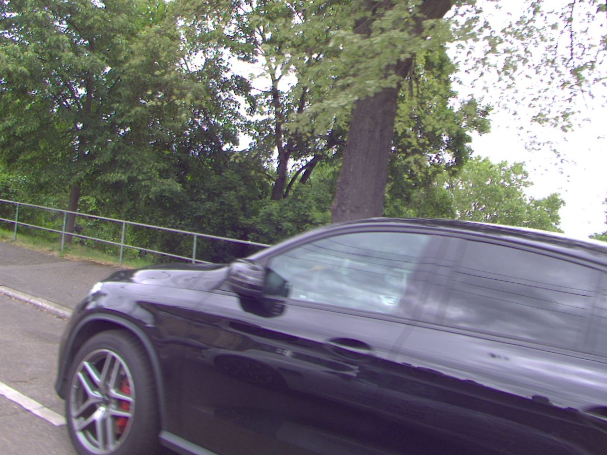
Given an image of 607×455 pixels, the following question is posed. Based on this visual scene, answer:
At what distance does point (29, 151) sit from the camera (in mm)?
11943

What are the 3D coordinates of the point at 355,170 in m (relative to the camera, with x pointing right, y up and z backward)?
(0.81, 0.83, -7.44)

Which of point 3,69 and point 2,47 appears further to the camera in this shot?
point 2,47

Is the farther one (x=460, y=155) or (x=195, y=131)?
(x=460, y=155)

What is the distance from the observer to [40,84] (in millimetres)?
10109

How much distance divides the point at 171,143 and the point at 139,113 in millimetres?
4536

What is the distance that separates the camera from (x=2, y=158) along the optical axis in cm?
1133

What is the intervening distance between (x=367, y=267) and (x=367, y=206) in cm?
366

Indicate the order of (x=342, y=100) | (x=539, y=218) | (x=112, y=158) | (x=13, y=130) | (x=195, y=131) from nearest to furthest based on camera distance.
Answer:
(x=342, y=100), (x=13, y=130), (x=112, y=158), (x=195, y=131), (x=539, y=218)

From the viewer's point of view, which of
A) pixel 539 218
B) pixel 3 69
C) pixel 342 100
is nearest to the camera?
pixel 342 100

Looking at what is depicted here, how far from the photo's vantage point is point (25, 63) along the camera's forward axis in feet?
32.3

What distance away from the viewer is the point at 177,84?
10.9 m

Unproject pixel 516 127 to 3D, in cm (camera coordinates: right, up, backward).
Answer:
(434, 196, -978)

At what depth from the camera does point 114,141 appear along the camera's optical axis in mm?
11277

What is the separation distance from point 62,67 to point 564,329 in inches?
412

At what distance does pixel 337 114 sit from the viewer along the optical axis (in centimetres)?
635

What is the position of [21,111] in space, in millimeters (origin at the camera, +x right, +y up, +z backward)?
(-6931, 2756, -12279)

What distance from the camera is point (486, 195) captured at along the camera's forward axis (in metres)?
43.1

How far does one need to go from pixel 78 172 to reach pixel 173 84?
3.11 meters

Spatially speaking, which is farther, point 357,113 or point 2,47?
point 2,47

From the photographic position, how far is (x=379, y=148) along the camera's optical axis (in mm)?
7466

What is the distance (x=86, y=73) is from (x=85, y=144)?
1.99 m

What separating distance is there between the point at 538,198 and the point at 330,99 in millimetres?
45469
